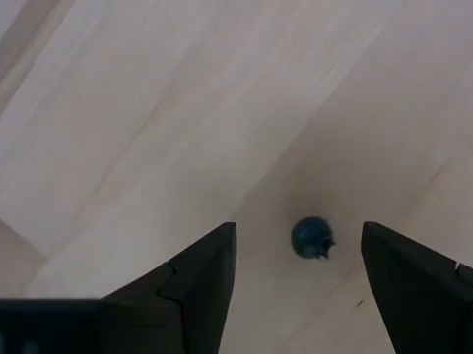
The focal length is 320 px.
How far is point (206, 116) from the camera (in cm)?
11.4
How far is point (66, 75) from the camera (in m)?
0.114
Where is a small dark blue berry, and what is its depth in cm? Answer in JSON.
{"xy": [312, 235], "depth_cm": 11.5}
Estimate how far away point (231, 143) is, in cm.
11.5
